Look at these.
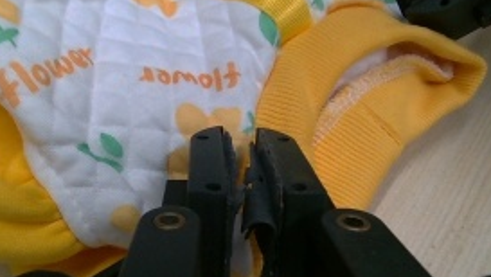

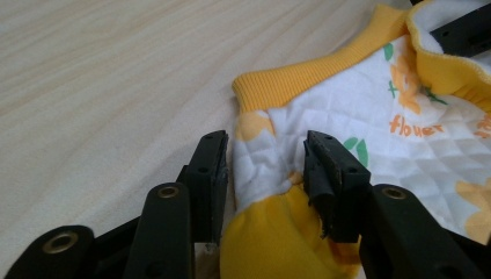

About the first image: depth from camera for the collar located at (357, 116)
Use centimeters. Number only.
13.2
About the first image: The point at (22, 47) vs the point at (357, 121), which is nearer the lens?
point at (22, 47)
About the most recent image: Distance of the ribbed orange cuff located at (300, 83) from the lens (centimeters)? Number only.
9.9
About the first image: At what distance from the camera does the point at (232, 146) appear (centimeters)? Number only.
9.1
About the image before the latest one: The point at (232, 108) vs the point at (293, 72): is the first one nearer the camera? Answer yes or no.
yes
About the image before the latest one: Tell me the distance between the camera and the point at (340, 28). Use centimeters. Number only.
13.8
